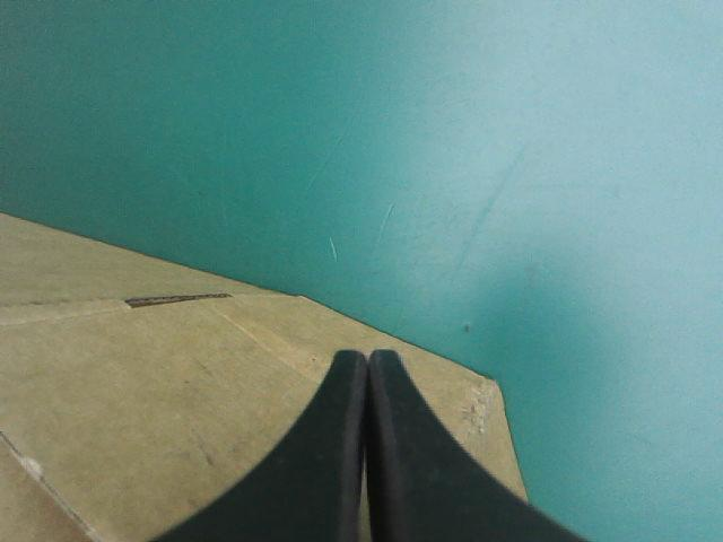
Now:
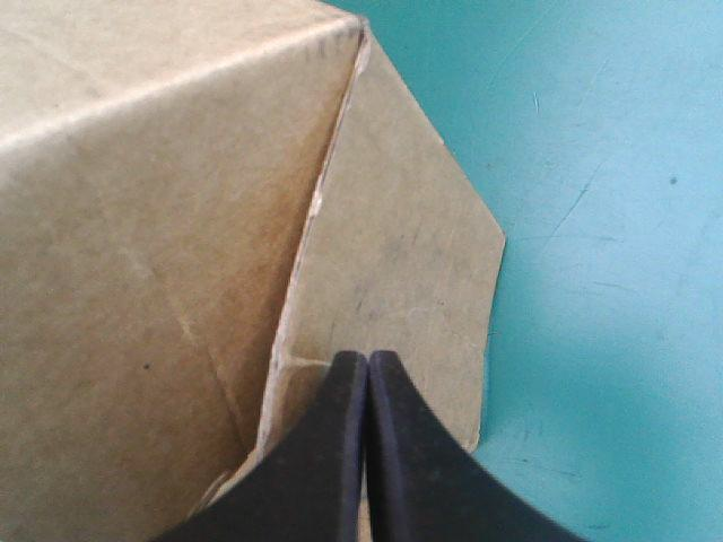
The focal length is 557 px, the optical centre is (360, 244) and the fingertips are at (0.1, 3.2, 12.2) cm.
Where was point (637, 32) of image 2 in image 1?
[415, 174]
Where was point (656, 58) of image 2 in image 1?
[436, 202]
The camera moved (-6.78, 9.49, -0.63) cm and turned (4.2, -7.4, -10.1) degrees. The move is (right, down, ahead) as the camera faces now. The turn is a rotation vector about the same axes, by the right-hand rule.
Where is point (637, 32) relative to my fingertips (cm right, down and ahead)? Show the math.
In image 1: (415, 174)
Lens distortion: small
Corrected for the turn = (415, 174) rotated by (-4.2, 7.4, 10.1) degrees = (496, 231)
Shift in y = 231 - 32 = 199 px
Pixels from centre = 231 - 244 = -13 px
Depth = (focal length * move down - pixels from centre * move ahead) / shift = (557 * 9.49 - (-13) * (-0.63)) / 199 = (5285.93 - 8.19) / 199 = 5277.74 / 199 = 26.5 cm
Right of the camera ≈ 13.0 cm
Down from the camera ≈ -10.0 cm
From the fingertips = (right, down, depth) - fingertips = (13.0, -10.0, 26.5) - (0.1, 3.2, 12.2) = (12.9, -13.2, 14.3) cm
Would the fingertips close on that exact spot? no
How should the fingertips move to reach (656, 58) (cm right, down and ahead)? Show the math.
In image 1: (436, 202)
Lens distortion: small
Corrected for the turn = (436, 202) rotated by (-4.2, 7.4, 10.1) degrees = (513, 263)
Shift in y = 263 - 58 = 205 px
Pixels from centre = 263 - 244 = 19 px
Depth = (focal length * move down - pixels from centre * move ahead) / shift = (557 * 9.49 - 19 * (-0.63)) / 205 = (5285.93 - (-11.97)) / 205 = 5297.9 / 205 = 25.8 cm
Right of the camera ≈ 13.5 cm
Down from the camera ≈ -8.6 cm
From the fingertips = (right, down, depth) - fingertips = (13.5, -8.6, 25.8) - (0.1, 3.2, 12.2) = (13.4, -11.8, 13.6) cm
Would the fingertips close on that exact spot? no
